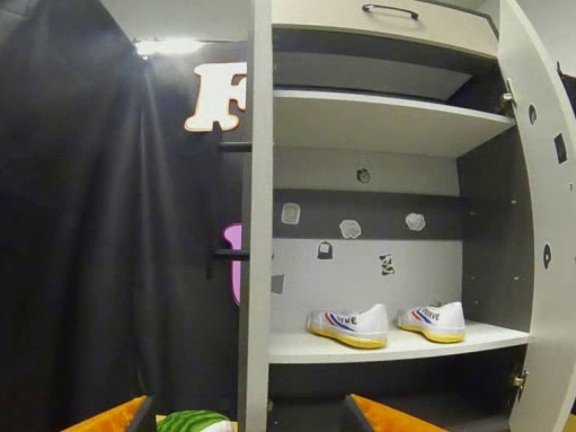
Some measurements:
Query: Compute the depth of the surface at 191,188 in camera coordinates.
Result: 104.9 centimetres
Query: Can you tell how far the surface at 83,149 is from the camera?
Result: 79.2 centimetres
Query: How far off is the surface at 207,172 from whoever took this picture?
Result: 106.0 centimetres
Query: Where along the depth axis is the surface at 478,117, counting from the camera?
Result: 61.0 centimetres
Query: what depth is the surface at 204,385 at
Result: 95.0 centimetres
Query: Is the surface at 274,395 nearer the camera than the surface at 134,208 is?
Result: Yes
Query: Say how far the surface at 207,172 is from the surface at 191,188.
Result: 7.7 centimetres
